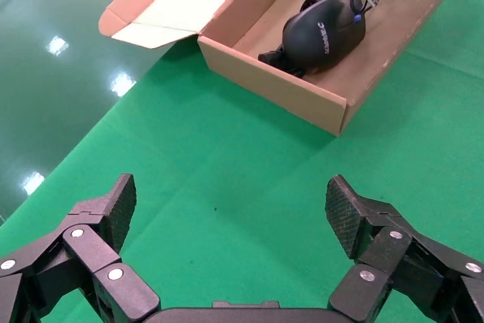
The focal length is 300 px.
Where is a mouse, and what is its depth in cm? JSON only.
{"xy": [324, 31], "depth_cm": 29.5}
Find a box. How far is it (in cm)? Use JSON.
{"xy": [237, 25], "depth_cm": 37.4}
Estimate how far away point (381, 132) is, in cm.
30.6
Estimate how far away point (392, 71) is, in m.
0.328
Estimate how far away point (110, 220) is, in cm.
11.9
